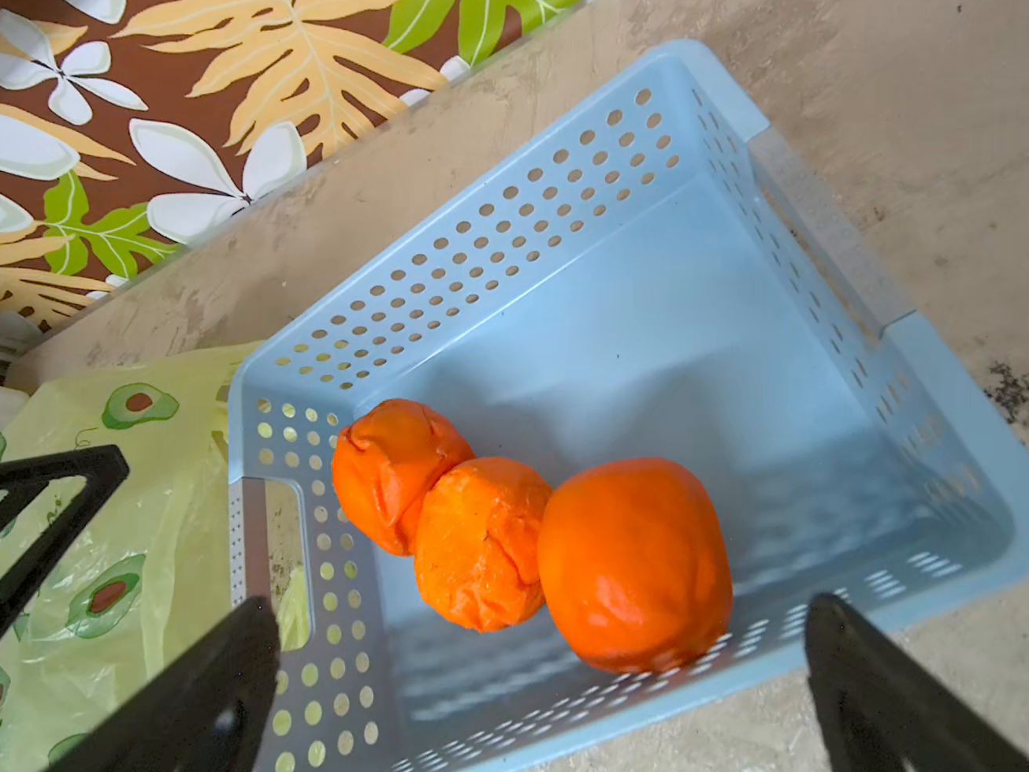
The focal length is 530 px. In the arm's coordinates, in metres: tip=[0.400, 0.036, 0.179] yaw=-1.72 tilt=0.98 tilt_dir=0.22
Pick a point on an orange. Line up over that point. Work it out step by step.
Orange: pixel (637, 587)
Spot straight below the gripper: (686, 608)
Error right in the image ≈ -0.014 m
Error up in the image ≈ 0.005 m
Image right, in the arm's axes = (cos(yaw), sin(yaw)) = (cos(-1.72), sin(-1.72)) = (-0.149, -0.989)
Image up, in the arm's axes = (-sin(yaw), cos(yaw)) = (0.989, -0.149)
Move = error right * image right + error up * image up = -0.014 * (-0.149, -0.989) + 0.005 * (0.989, -0.149) = (0.007, 0.013) m
New position = tip + move = (0.400, 0.036) + (0.007, 0.013) = (0.407, 0.049) m
Length of the move = sqrt(0.007^2 + 0.013^2) = 0.015 m
Lined up already (within 0.02 m)? 0.015 < 0.02, so yes
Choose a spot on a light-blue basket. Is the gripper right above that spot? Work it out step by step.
Light-blue basket: pixel (643, 298)
Spot straight below the gripper: (686, 608)
Error right in the image ≈ -0.023 m
Error up in the image ≈ 0.138 m
Image right, in the arm's axes = (cos(yaw), sin(yaw)) = (cos(-1.72), sin(-1.72)) = (-0.149, -0.989)
Image up, in the arm's axes = (-sin(yaw), cos(yaw)) = (0.989, -0.149)
Move = error right * image right + error up * image up = -0.023 * (-0.149, -0.989) + 0.138 * (0.989, -0.149) = (0.140, 0.002) m
New position = tip + move = (0.400, 0.036) + (0.140, 0.002) = (0.540, 0.038) m
Length of the move = sqrt(0.140^2 + 0.002^2) = 0.140 m
Lined up (within 0.02 m)? 0.140 >= 0.02, so no
